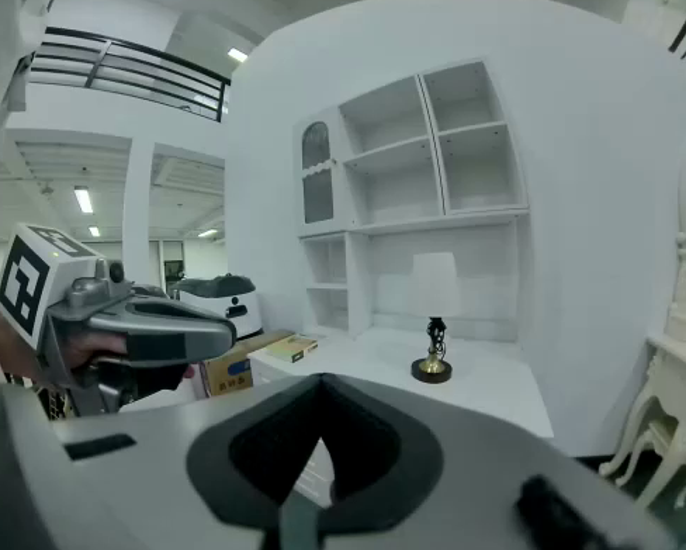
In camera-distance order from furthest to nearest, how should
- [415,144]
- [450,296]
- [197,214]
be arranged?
[197,214] → [415,144] → [450,296]

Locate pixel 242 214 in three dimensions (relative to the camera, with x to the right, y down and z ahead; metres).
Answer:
(-0.947, -0.577, 1.834)

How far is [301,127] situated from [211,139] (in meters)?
1.73

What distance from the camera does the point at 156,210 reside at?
339.8 cm

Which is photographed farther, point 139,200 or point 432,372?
point 139,200

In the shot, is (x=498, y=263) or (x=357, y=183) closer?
(x=498, y=263)

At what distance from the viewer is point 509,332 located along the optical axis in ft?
2.67

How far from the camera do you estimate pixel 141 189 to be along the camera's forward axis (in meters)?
1.38

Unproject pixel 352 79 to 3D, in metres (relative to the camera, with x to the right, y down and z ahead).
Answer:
(0.091, -1.266, 1.089)

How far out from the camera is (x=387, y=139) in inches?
41.11

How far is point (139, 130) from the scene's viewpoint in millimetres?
1254

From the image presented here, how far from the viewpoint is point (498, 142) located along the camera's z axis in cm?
69.7

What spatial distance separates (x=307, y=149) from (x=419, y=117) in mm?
618

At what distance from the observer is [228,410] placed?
6.1 centimetres

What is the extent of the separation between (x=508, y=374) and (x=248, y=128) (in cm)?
259.0

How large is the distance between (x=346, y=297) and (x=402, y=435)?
3.974 feet

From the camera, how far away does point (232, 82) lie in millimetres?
1927

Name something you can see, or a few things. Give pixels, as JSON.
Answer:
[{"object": "lamp", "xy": [433, 320]}]
